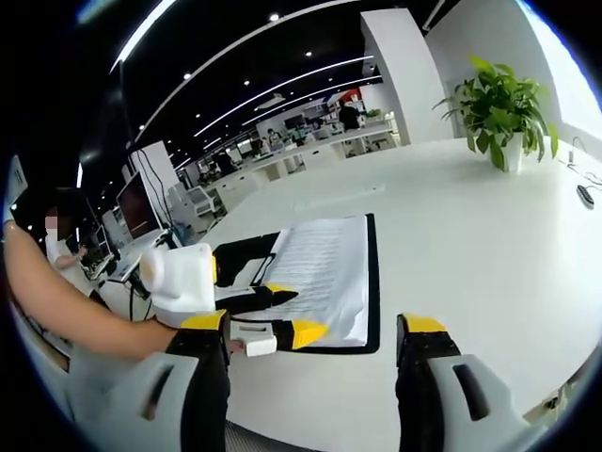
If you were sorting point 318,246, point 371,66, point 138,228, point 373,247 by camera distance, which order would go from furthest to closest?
point 371,66, point 138,228, point 318,246, point 373,247

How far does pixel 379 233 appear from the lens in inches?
14.39

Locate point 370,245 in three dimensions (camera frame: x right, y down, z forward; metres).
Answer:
(0.109, 0.027, 0.341)

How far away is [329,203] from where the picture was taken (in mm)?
580

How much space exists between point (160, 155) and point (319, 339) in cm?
513.5

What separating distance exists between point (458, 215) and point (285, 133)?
5.878m

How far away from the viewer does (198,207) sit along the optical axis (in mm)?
3056

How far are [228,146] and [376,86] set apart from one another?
16.181 ft

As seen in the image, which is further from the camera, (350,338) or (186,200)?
(186,200)

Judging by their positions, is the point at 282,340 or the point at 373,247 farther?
the point at 373,247

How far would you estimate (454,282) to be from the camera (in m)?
0.205

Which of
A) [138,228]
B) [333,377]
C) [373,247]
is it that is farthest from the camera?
[138,228]

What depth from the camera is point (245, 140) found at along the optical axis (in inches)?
206.35

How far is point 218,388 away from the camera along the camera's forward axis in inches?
3.22

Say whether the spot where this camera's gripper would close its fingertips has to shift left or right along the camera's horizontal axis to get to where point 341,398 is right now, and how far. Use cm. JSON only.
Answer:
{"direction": "right", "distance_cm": 2.9}

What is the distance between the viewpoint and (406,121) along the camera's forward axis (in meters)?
2.142

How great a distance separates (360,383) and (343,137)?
2.815 m

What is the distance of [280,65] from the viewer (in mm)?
3281

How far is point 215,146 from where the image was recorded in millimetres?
5035

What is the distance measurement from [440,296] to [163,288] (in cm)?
30.0

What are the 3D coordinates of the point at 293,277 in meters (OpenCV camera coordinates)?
(-0.025, 0.079, 0.328)

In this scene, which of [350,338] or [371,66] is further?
[371,66]

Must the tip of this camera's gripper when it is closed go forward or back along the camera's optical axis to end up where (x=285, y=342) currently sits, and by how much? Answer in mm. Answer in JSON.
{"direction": "forward", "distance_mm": 46}

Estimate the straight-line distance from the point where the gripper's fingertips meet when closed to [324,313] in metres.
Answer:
0.121

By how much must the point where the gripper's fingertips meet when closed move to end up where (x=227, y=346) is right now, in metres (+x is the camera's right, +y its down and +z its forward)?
(-0.062, 0.020, -0.011)

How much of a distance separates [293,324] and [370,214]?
12.69 inches

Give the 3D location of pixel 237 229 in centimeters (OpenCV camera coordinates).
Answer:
(-25.9, -0.4, 68.7)
